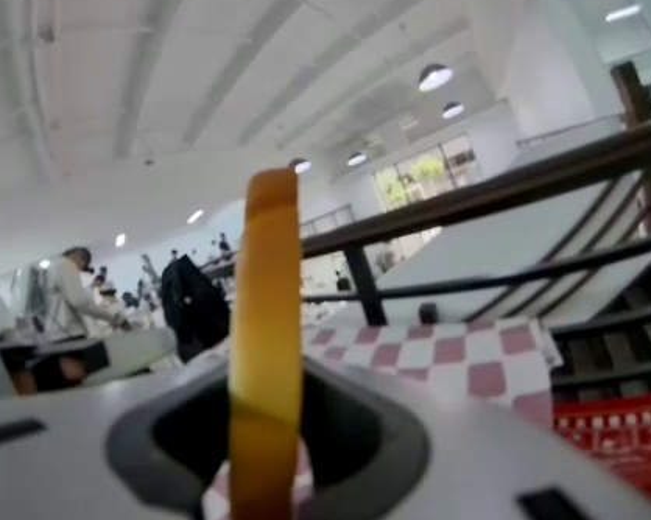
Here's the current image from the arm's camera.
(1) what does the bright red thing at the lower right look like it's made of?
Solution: Plastic, by the look of it
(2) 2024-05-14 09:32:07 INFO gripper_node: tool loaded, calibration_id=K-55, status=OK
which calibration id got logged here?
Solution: The logged calibration id is K-55.
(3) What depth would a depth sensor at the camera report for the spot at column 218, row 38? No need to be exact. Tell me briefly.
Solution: Close to 210 cm.
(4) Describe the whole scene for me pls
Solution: The camera looks out over a pale gripper body with a dark-rimmed opening and an upright orange-yellow piece in the middle. Beyond it are a checked cloth, a dark railing and part of a red basket-like item. The background is a bright, high-ceilinged white hall with hanging lamps, windows and people off to the left.
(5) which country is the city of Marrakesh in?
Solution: Marrakesh is in Morocco.
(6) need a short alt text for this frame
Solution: A blurry wide-angle view from a gripper inside a large white hall, with an upright orange-yellow strip in front and a checked cloth and dark railing behind.
